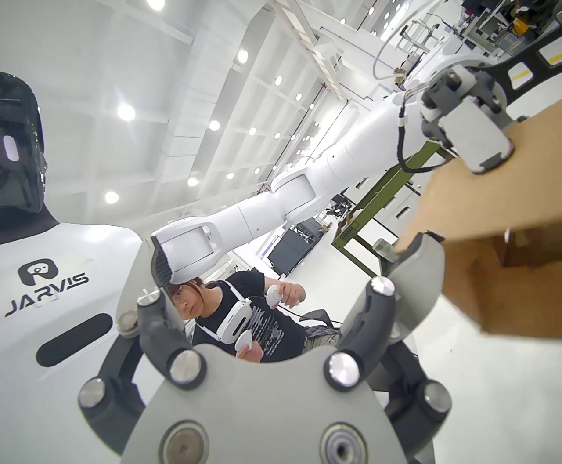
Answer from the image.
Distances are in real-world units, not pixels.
Going straight from the spot at pixel column 329, row 305 to the spot at pixel column 207, row 129 covers 14.0 feet.
Looking through the camera, the spot at pixel column 252, row 164 is about 21.0 feet away.
Comparing how far the spot at pixel column 458, row 284 and the spot at pixel column 207, row 129 are from the camera, the farther is the spot at pixel column 207, row 129.
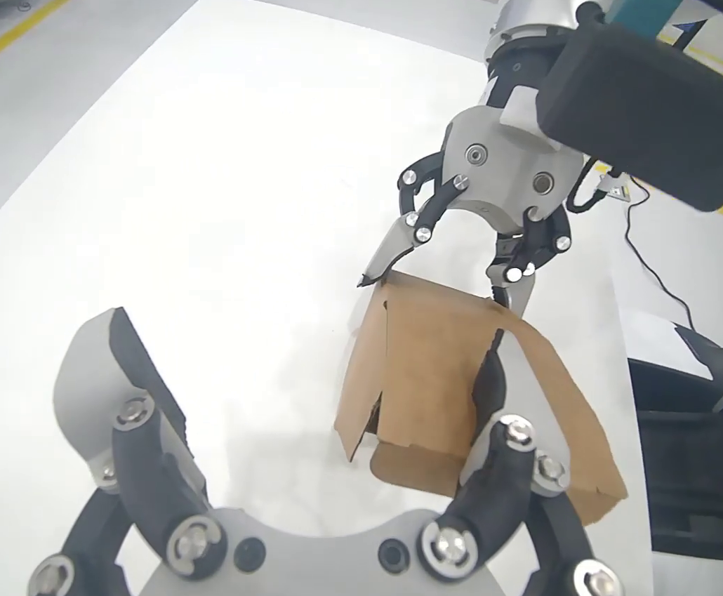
Going straight from the spot at pixel column 644, row 117 to the spot at pixel column 195, row 575 covers 0.5 feet.
Looking through the camera, the spot at pixel column 644, row 117 is about 0.3 feet away.
Comparing how far the spot at pixel column 234, row 463 and the spot at pixel column 195, row 575 are from the camera, the farther is the spot at pixel column 234, row 463.
